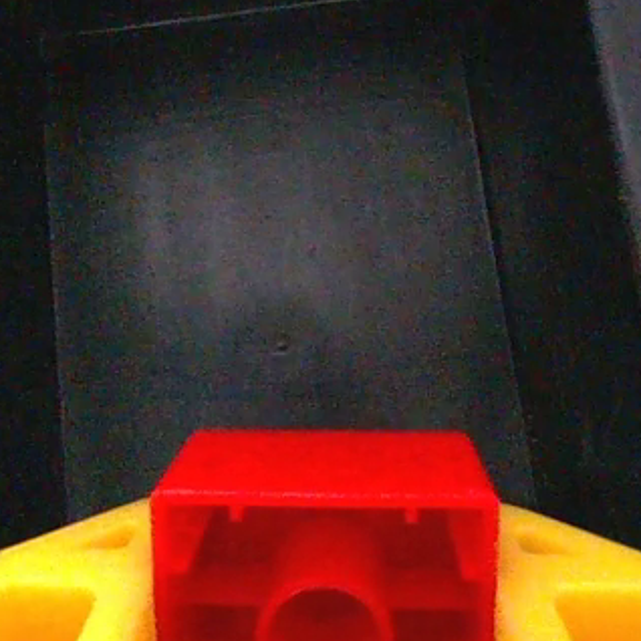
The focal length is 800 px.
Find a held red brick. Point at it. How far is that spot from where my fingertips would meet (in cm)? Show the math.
Where the fingertips would meet: pixel (326, 544), depth: about 9.4 cm
Held red brick: pixel (325, 569), depth: about 6.6 cm
Forward = object depth - fingertip depth = 6.6 - 9.4 = -2.8 cm
Right of the fingertips: about 0.0 cm
Down from the fingertips: about -0.8 cm
Straight-line distance = sqrt(forward^2 + right^2 + down^2) = sqrt((-2.8)^2 + 0.0^2 + (-0.8)^2) = 2.9 cm
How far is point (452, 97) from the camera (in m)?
0.18
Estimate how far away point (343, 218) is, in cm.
17.8
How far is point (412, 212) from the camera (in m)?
0.18
